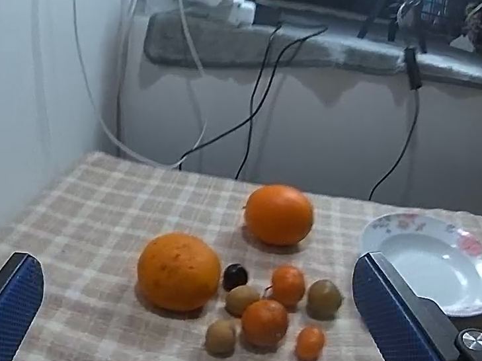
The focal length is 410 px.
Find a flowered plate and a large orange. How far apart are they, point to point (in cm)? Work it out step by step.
Flowered plate: at (443, 262), depth ≈ 39.5 cm
Large orange: at (178, 271), depth ≈ 31.4 cm
Gap in the image plane ≈ 30.1 cm
Depth gap = 39.5 − 31.4 = 8.1 cm
Distance = √(gap in the image plane² + depth gap²) = √(30.1² + 8.1²) = 31.2 cm
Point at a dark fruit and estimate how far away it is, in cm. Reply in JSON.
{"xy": [233, 277], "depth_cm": 36.0}
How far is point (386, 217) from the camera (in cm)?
43.7
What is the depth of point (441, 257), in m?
0.402
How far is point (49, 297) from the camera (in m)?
0.320
